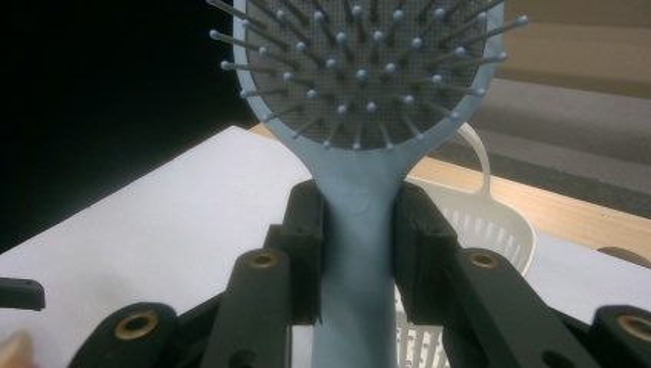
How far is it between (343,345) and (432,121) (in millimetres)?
65

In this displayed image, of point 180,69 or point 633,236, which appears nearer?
point 633,236

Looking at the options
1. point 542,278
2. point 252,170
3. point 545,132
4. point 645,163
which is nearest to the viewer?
point 542,278

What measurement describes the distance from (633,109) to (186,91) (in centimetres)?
234.6

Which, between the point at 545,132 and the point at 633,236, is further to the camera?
the point at 545,132

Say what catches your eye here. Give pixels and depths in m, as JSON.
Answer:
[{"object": "blue hairbrush handle", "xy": [358, 253], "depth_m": 0.090}, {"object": "white basket", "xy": [492, 230], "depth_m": 0.235}]

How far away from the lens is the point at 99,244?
0.38m

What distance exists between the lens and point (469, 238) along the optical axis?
252 millimetres

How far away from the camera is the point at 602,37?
124.2 centimetres

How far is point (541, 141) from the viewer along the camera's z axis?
171.4 cm

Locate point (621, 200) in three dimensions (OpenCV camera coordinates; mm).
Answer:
(1249, 69, 1397)

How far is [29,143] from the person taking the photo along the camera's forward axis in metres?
0.51

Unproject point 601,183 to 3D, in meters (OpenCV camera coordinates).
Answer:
(1.187, -0.002, 1.423)

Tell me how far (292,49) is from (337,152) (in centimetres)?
2.8

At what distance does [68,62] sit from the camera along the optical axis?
21.12 inches

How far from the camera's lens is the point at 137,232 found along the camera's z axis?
1.289ft

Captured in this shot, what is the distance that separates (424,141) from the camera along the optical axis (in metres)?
0.08

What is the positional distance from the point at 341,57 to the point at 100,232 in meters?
0.43
